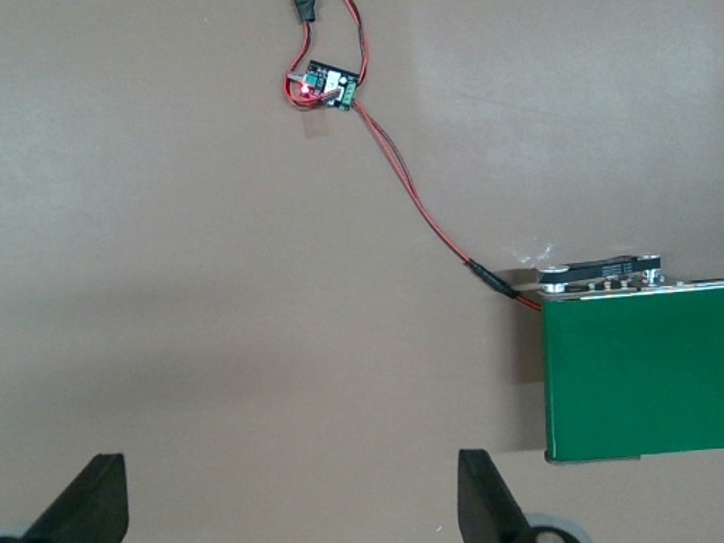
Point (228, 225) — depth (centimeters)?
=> ~54.5 cm.
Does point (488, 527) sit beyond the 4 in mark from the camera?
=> Yes.
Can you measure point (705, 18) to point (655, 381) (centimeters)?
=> ~34.2 cm.
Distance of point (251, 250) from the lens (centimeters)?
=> ~55.0 cm.
